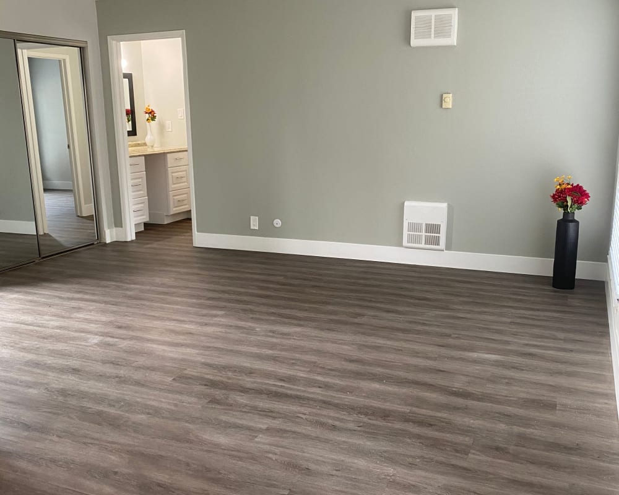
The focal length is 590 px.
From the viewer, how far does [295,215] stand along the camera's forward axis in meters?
5.79

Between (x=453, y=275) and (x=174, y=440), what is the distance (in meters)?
3.18

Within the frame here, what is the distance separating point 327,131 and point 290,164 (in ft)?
1.60

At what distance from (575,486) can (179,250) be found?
181 inches

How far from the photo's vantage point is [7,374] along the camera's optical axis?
318cm

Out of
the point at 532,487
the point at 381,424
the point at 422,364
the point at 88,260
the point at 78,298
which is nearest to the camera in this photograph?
the point at 532,487

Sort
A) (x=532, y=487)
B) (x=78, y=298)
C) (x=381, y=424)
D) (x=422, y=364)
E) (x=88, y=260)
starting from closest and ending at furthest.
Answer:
(x=532, y=487) → (x=381, y=424) → (x=422, y=364) → (x=78, y=298) → (x=88, y=260)

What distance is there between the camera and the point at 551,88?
473 centimetres

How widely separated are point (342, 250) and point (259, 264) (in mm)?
820

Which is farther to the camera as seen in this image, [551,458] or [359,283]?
[359,283]

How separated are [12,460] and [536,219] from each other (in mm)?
4186

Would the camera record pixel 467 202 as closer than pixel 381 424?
No

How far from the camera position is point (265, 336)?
372 cm

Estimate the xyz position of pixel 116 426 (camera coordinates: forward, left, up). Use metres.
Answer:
(2.64, 0.87, -0.80)

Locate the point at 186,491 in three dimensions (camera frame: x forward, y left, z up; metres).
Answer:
(2.17, 0.46, -0.90)

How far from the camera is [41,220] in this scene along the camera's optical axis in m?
5.66

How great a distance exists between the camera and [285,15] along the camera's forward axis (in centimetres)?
542

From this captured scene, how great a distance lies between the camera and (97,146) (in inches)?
246

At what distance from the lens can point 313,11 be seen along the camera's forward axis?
5.31 m

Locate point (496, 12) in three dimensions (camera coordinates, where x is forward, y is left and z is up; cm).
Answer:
(475, -151, 190)

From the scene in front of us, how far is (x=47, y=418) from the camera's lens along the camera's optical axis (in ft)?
8.89

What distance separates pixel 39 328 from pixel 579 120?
431 centimetres

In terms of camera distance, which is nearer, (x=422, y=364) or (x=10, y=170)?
(x=422, y=364)
